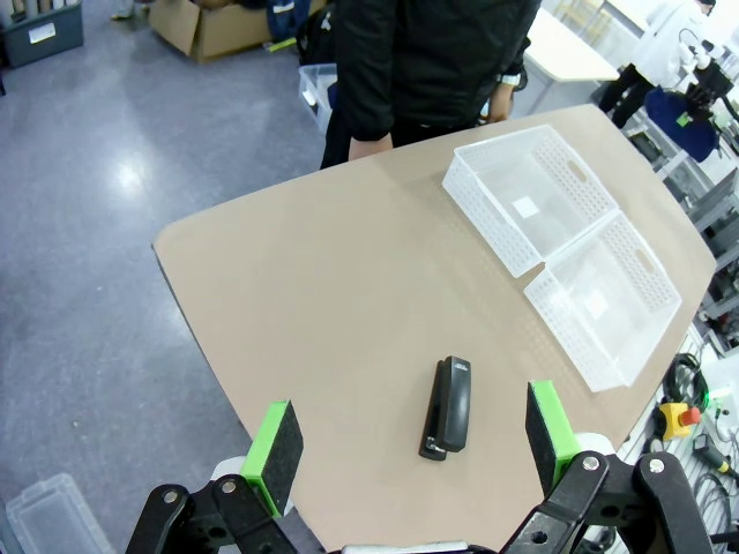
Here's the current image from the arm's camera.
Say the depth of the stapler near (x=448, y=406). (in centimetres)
around 43.4 centimetres

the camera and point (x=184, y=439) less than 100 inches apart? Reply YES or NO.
YES

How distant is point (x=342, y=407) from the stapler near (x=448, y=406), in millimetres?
around 116 millimetres

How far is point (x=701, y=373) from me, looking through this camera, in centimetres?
around 81.1 centimetres

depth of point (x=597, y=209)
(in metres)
around 0.710 metres

